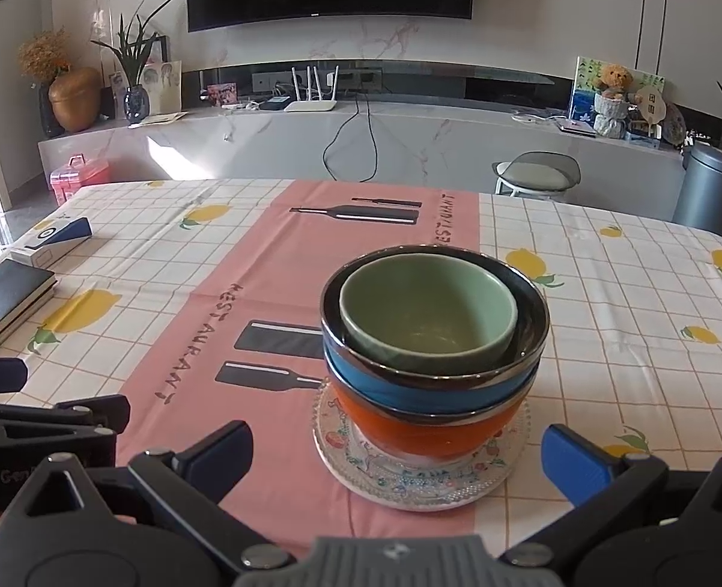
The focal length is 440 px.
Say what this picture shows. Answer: A stack of bowls sits on a decorated plate on a table, with a gripper's jaws in the foreground.
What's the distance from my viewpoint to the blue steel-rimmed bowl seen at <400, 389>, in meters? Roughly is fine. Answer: 0.21 m
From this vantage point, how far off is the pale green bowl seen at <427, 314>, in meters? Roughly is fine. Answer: 0.28 m
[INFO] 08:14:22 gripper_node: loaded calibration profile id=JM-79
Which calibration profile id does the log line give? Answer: JM-79
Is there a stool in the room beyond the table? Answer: Yes, there is.
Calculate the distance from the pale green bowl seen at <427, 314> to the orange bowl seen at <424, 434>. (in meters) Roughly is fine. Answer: 0.09 m
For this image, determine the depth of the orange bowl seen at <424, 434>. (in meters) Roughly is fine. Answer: 0.22 m
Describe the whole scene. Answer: Nested bowls stand on a plate on a table covered with a lemon-print cloth that has a pink strip down it. Black gripper jaws with blue pads reach in from the bottom of the view. Behind the table, a long marble-look ledge holds plants, a white router and a teddy bear, with a screen on the wall above.
